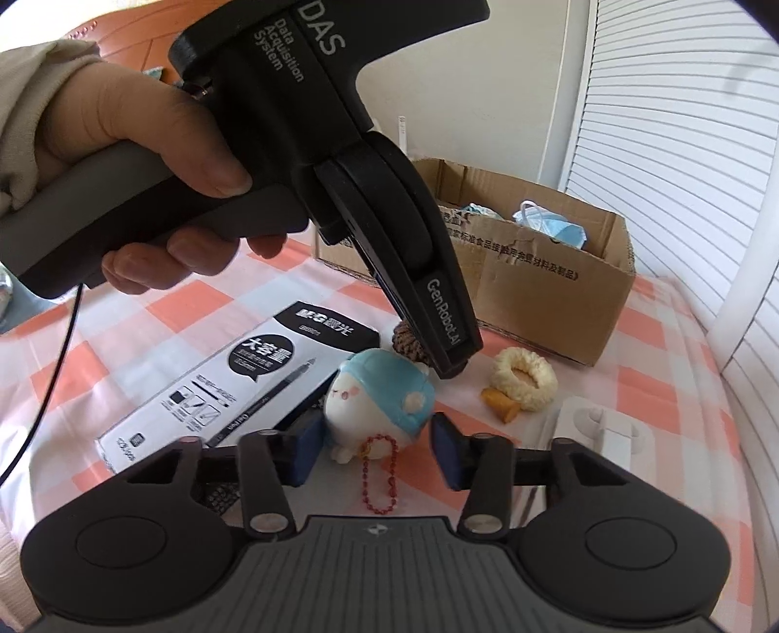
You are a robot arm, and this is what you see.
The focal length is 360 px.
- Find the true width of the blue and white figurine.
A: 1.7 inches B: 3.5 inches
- A
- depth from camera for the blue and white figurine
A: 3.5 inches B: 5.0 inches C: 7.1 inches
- B
